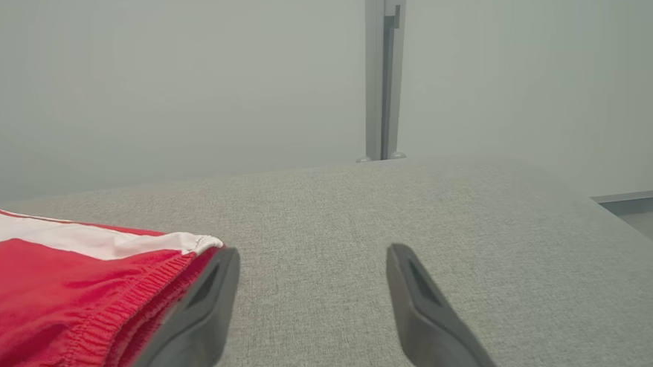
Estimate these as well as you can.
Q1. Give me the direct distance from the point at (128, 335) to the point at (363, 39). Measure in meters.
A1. 0.605 meters

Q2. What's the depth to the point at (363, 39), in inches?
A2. 26.0 inches

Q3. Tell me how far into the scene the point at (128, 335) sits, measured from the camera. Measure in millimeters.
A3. 171 millimeters

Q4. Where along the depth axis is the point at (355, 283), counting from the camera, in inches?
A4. 9.7 inches

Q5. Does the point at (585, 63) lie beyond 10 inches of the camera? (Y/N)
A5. Y

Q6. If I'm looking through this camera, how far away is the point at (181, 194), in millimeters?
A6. 384 millimeters

